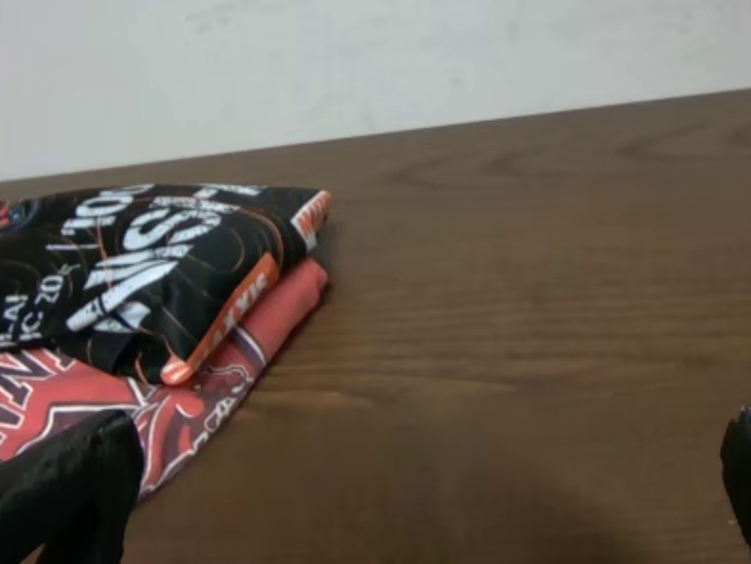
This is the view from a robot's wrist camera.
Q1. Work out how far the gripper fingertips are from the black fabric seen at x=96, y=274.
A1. Roughly 27.5 centimetres

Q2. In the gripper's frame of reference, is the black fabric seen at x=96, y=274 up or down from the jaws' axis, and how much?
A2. 8.9 centimetres down

